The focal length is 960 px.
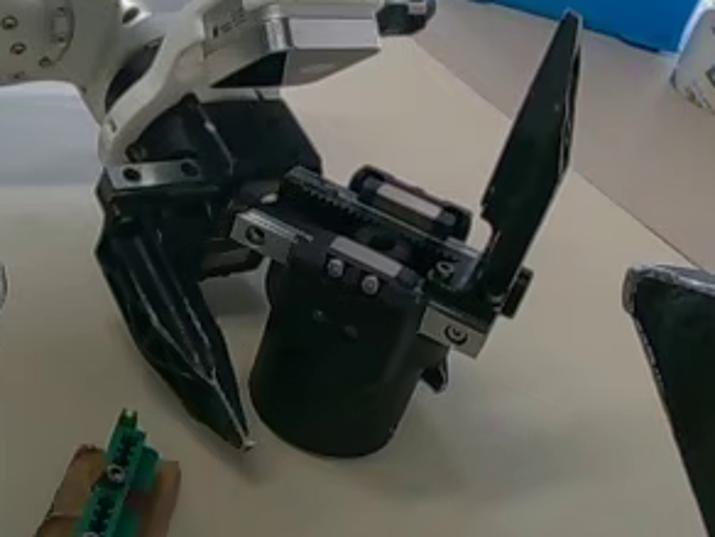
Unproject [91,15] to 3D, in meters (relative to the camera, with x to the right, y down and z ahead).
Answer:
(-0.087, -0.082, 0.304)

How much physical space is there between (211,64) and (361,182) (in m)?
0.05

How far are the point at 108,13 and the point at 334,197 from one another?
0.10 meters

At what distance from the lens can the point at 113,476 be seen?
0.24 meters

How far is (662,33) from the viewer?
67.4 cm

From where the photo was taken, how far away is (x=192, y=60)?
26.1 centimetres

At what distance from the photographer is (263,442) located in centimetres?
27.5

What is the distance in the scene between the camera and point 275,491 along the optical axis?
26.2cm

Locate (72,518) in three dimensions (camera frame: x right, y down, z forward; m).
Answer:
(-0.070, 0.061, 0.239)

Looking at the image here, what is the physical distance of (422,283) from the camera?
0.26 metres

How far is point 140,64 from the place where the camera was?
0.30 meters

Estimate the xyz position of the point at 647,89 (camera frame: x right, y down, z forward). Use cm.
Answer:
(17.7, -11.1, 61.0)

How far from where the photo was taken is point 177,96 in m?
0.27

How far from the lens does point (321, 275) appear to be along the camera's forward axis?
0.816 ft
